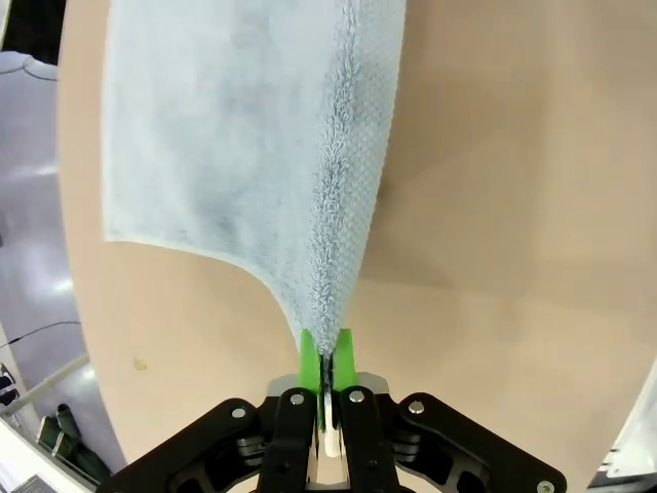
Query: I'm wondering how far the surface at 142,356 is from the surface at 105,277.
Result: 3.7 inches
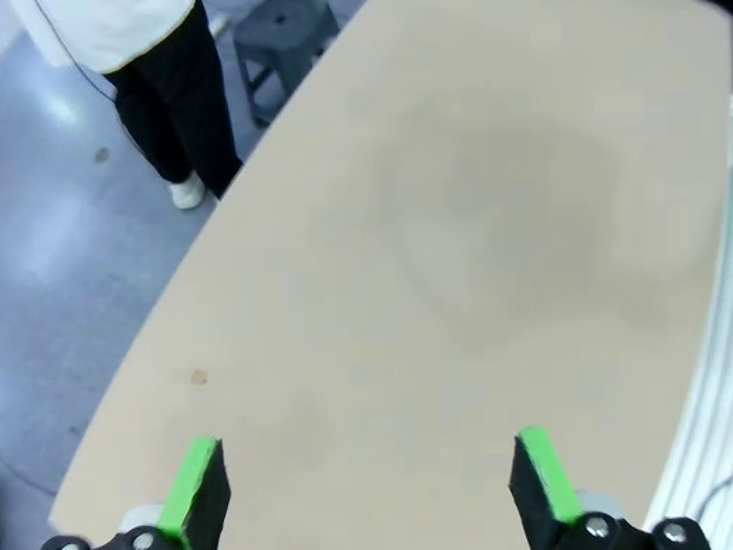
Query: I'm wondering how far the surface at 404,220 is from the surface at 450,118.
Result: 6.5 inches
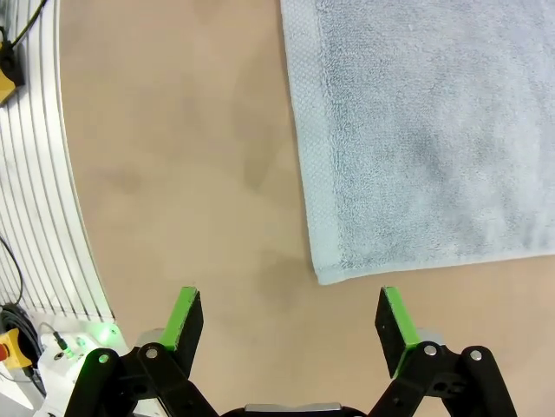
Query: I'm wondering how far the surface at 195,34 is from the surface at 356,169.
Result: 4.9 inches
